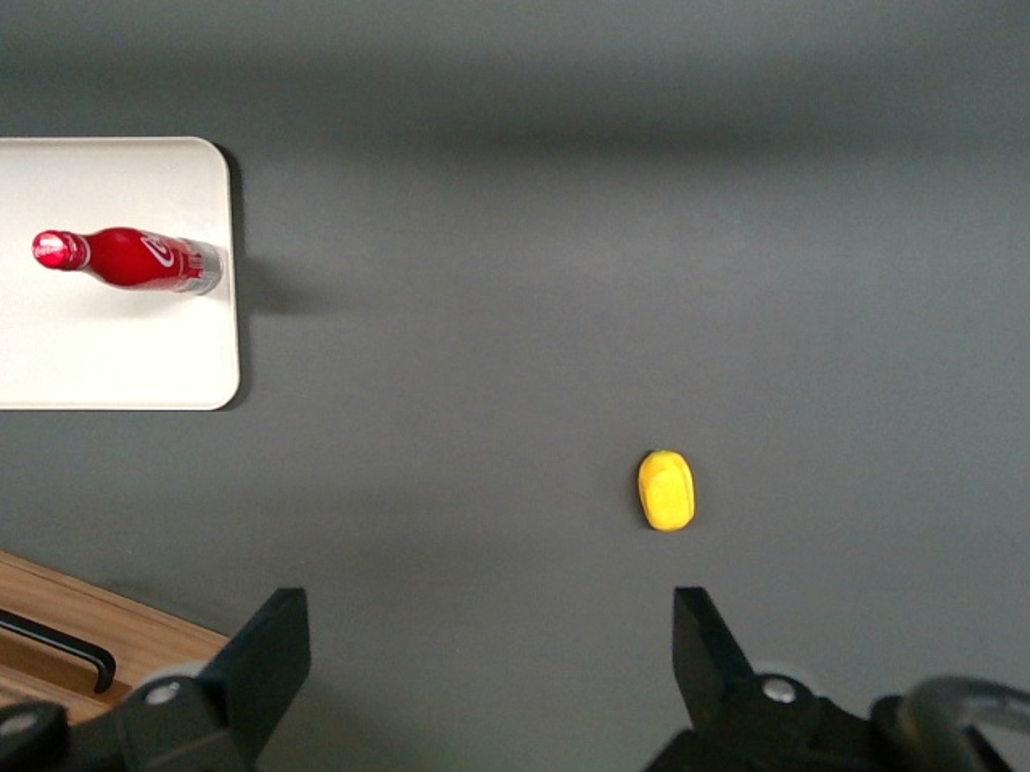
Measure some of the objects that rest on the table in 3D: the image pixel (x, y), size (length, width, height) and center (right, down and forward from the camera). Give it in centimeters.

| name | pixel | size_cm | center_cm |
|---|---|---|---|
| yellow computer mouse | [667, 494] | [7.4, 5.0, 4.3] | [14.6, 10.0, 60.9] |

